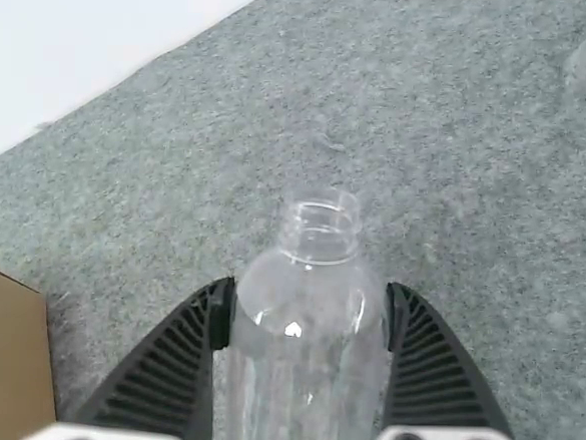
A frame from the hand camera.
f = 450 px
range to the spot at [362, 147] (cm):
30.3
the spot at [195, 369] range from camera (cm):
9.9
the spot at [492, 427] or the spot at [581, 234] in front:
spot at [492, 427]
the spot at [207, 330] depth (cm):
11.1
